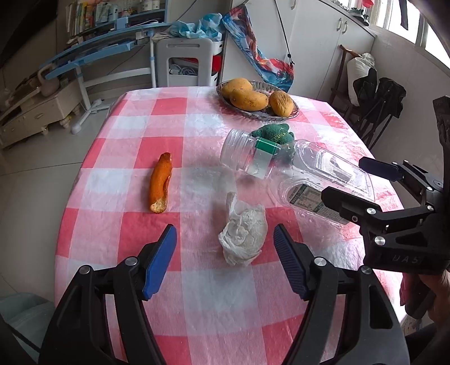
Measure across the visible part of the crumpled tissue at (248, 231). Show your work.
True size ≈ 3.5 cm
Opposite edges: (224, 226), (266, 235)
Size in pixels = √((266 − 224)² + (235 − 226)²) = 43 px
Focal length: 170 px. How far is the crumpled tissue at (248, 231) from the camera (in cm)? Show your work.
Depth = focal length × true size / size in pixels = 170 × 3.5 / 43 = 13.8 cm
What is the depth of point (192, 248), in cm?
13.2
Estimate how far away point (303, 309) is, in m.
0.105
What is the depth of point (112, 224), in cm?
13.1
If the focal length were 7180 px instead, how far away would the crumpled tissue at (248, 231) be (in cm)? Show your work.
Depth = focal length × true size / size in pixels = 7180 × 3.5 / 43 = 584.4 cm
